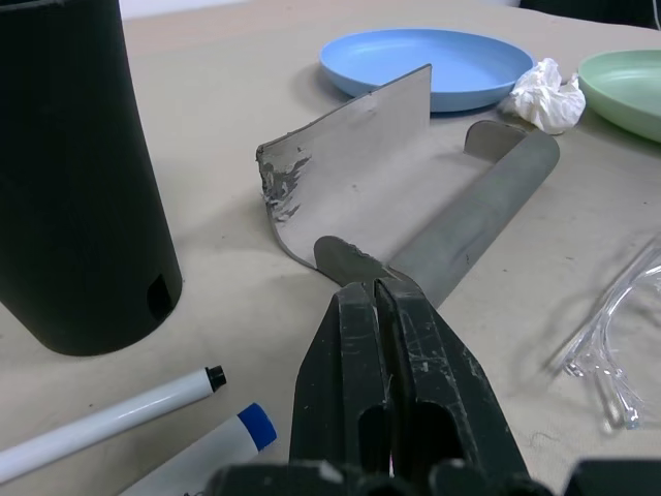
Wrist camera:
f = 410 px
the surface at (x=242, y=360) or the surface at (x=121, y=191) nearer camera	the surface at (x=121, y=191)
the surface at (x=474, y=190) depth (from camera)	0.194 m
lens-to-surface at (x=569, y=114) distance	0.281 m
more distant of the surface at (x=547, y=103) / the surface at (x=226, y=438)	the surface at (x=547, y=103)
